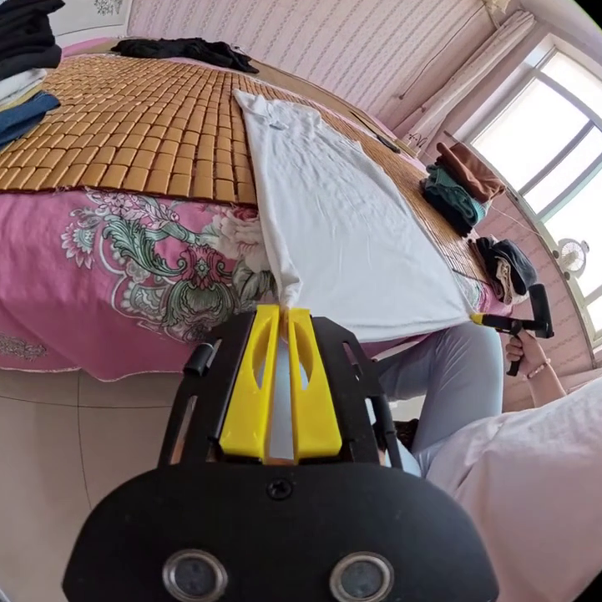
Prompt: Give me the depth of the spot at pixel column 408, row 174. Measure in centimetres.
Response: Approx. 113.9 centimetres

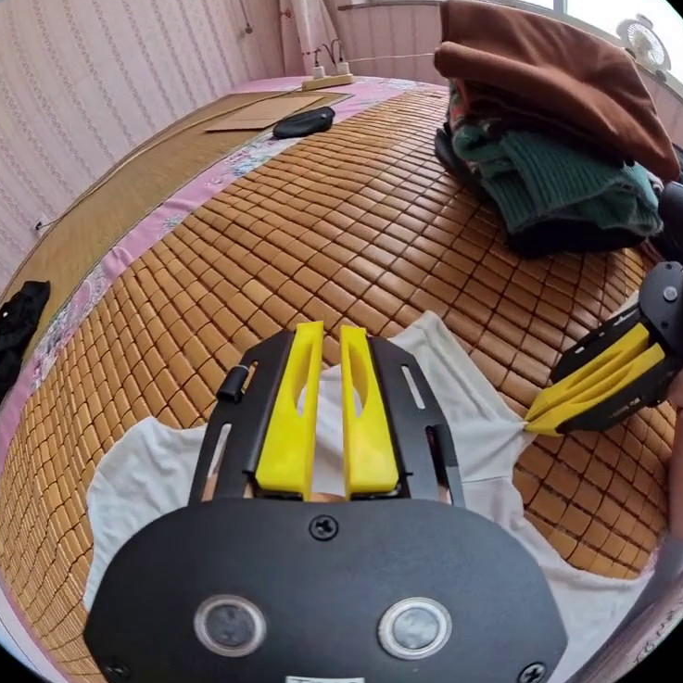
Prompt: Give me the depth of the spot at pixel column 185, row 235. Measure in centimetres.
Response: Approx. 38.8 centimetres

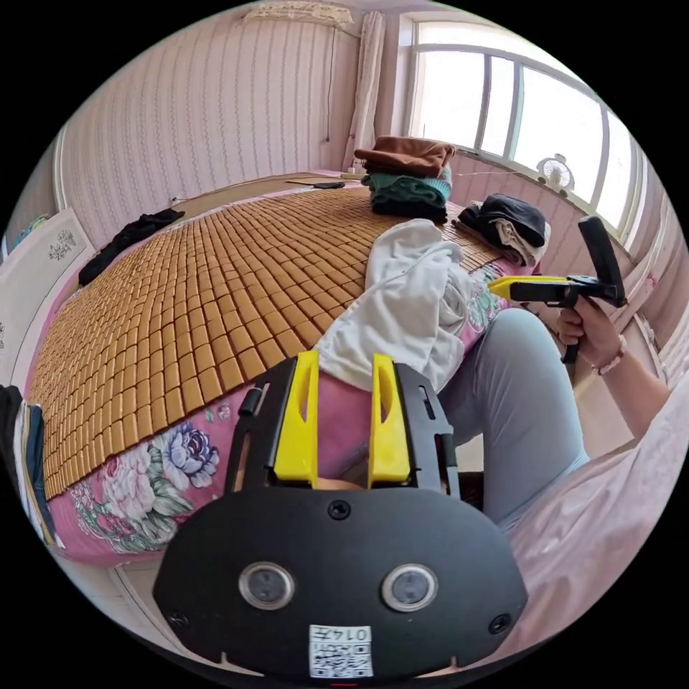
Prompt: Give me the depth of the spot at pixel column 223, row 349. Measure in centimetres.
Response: Approx. 27.8 centimetres

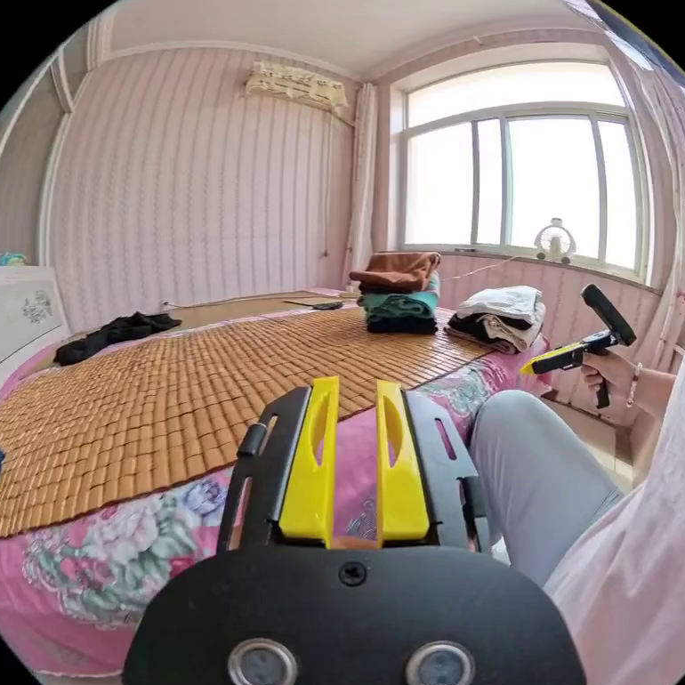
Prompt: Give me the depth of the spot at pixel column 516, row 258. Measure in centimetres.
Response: Approx. 158.8 centimetres

